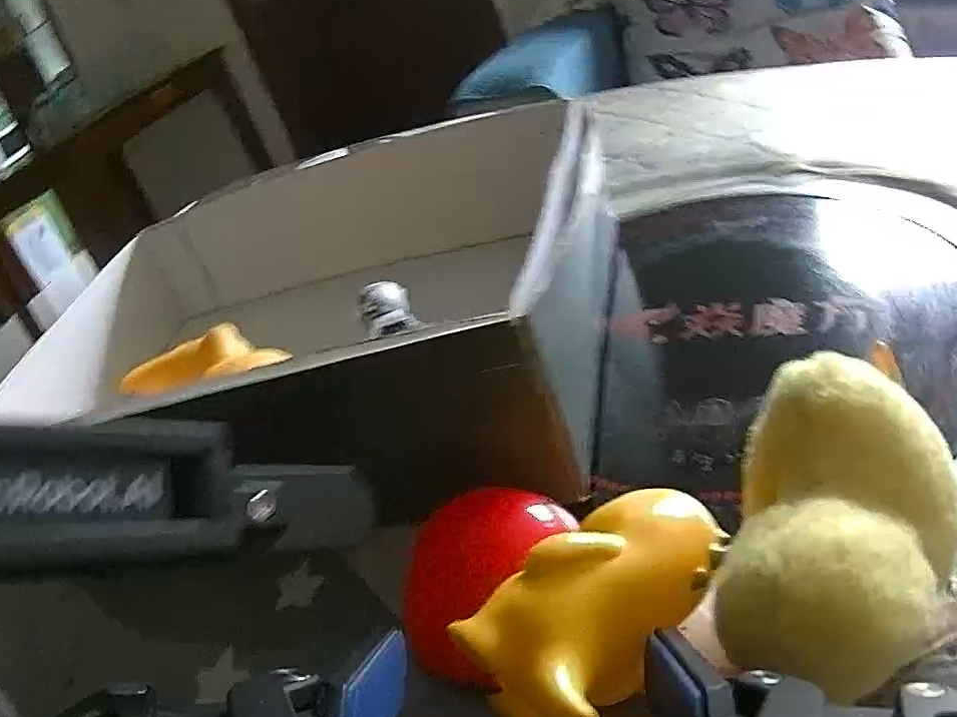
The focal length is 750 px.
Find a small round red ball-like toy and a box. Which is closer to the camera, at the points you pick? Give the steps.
Small round red ball-like toy: pixel (482, 535), depth ≈ 19.3 cm
Box: pixel (487, 213), depth ≈ 36.3 cm
Depths: 19.3 < 36.3
Closer: small round red ball-like toy
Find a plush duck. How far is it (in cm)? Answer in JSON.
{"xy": [850, 544], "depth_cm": 13.0}
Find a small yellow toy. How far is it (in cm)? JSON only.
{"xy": [565, 629], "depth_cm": 14.3}
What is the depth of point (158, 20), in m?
2.022
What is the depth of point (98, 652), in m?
0.250
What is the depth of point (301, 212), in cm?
37.7
